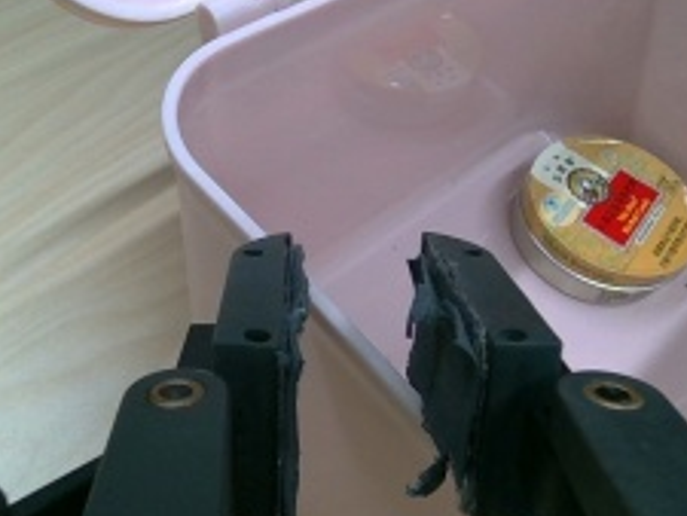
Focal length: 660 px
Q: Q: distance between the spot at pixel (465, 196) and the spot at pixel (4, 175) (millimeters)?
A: 191
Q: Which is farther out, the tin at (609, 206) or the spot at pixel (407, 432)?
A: tin at (609, 206)
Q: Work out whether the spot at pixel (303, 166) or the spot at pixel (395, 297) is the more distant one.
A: spot at pixel (395, 297)
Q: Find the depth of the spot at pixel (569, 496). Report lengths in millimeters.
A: 72
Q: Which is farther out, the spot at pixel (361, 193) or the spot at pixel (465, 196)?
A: spot at pixel (465, 196)
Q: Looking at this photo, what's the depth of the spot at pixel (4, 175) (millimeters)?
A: 259
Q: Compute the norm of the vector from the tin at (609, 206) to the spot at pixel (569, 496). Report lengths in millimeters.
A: 211
